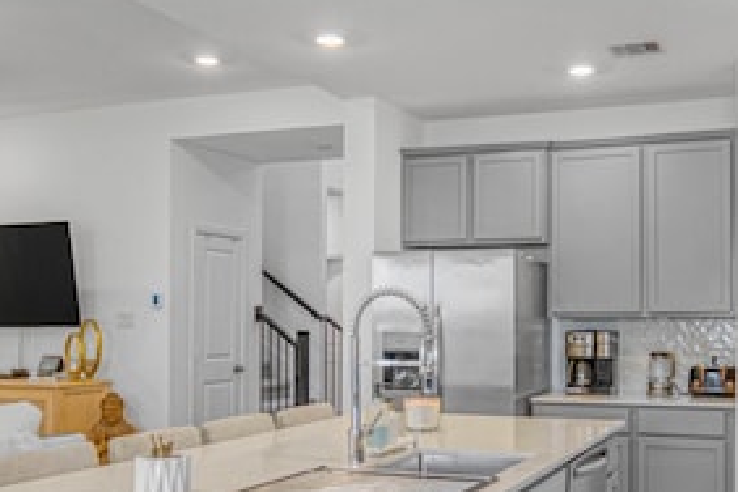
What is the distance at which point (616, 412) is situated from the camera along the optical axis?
4972mm

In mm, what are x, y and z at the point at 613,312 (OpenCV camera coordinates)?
(1516, 413, 5304)

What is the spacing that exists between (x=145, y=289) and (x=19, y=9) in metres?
2.38

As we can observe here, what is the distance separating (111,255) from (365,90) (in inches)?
100

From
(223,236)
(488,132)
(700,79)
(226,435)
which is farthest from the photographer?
(223,236)

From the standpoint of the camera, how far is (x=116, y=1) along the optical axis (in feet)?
15.5

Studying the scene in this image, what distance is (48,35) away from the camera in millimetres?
5334

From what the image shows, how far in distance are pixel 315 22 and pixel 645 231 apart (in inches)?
92.1

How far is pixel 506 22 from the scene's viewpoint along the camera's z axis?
163 inches

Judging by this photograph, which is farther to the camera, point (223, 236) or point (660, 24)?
point (223, 236)

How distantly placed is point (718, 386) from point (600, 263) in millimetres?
1037

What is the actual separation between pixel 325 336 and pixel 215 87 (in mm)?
3151

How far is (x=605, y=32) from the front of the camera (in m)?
4.25

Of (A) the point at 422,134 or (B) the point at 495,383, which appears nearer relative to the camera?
(B) the point at 495,383

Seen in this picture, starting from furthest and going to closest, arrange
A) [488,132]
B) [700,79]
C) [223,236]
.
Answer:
[223,236], [488,132], [700,79]

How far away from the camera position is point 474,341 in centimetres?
519

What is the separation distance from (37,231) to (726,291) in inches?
194

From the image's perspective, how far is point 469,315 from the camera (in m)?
5.22

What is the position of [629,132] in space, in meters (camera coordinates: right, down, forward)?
(1.68, -0.73, 5.60)

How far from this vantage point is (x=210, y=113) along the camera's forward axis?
6581mm

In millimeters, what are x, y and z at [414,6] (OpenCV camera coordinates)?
(220, -1046, 4006)

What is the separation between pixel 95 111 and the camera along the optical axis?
7059 millimetres
